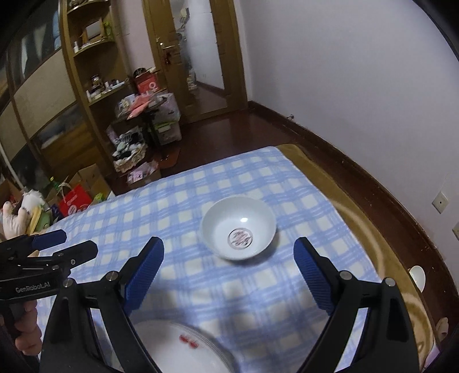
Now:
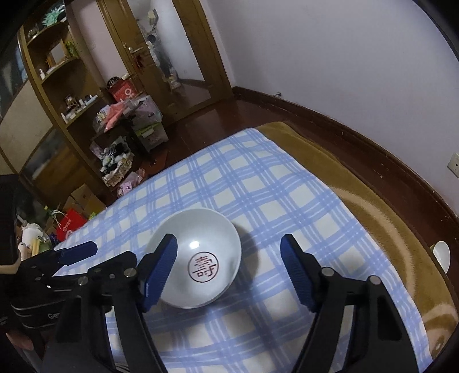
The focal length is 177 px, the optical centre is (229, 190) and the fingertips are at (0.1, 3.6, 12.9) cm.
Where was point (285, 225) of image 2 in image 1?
[297, 218]
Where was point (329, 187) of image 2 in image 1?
[328, 199]
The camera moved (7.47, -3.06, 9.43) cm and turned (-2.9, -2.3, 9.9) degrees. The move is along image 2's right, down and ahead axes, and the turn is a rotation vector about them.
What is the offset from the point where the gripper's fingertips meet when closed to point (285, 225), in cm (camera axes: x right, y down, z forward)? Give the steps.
Same point in image 1: (297, 218)
Lens distortion: small
With the camera's turn undone = (297, 218) rotated by (2.9, 2.3, -9.9) degrees = (308, 196)
Shift in y = 196 − 225 = -29 px
Pixels from centre = 196 − 190 = 6 px
Depth = (focal length × move down − pixels from centre × move ahead) / shift = (177 × (-3.06) − 6 × 9.43) / (-29) = (-541.62 − 56.58) / (-29) = -598.2 / (-29) = 20.6 cm
Right of the camera ≈ 6.9 cm
Down from the camera ≈ 4.4 cm
Offset = (right, down, depth) − fingertips = (6.9, 4.4, 20.6) − (0.1, 3.6, 12.9) = (6.8, 0.8, 7.7) cm
Would the fingertips close on that exact spot? no
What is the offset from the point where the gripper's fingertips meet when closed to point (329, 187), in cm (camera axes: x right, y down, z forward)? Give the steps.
Same point in image 1: (328, 199)
Lens distortion: too large to triangulate
Depth ≈ 22.9 cm
Right of the camera ≈ 14.7 cm
Down from the camera ≈ -0.4 cm
Offset = (right, down, depth) − fingertips = (14.7, -0.4, 22.9) − (0.1, 3.6, 12.9) = (14.6, -4.0, 10.0) cm
Would the fingertips close on that exact spot? no
